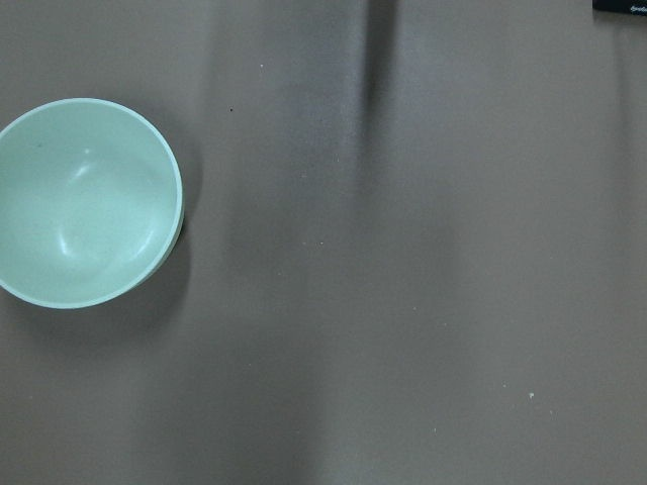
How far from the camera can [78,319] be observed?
1.110 ft

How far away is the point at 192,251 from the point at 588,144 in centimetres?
31.4

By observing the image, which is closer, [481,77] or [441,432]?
[441,432]

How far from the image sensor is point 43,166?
33.3 centimetres

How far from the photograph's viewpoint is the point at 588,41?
37.6 centimetres

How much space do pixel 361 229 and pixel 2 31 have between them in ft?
1.082

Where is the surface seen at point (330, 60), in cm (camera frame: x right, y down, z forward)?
(0.4, -14.4, 37.2)

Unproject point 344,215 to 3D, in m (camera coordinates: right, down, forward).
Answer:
(0.015, -0.019, 0.352)

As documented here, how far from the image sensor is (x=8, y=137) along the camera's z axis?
12.11 inches

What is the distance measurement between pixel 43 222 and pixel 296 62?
22.5 centimetres

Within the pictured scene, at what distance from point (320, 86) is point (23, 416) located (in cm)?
32.5

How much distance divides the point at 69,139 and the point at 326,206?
189 millimetres

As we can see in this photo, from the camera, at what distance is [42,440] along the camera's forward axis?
1.064 ft

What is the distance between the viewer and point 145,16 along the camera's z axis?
1.237 feet

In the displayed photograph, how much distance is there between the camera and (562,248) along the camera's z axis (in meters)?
0.349

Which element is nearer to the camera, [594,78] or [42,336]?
[42,336]

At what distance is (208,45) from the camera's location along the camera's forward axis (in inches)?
14.70

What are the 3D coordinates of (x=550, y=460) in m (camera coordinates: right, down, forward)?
(0.157, 0.153, 0.325)

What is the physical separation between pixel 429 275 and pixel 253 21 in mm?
245

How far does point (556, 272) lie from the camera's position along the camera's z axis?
34.6cm
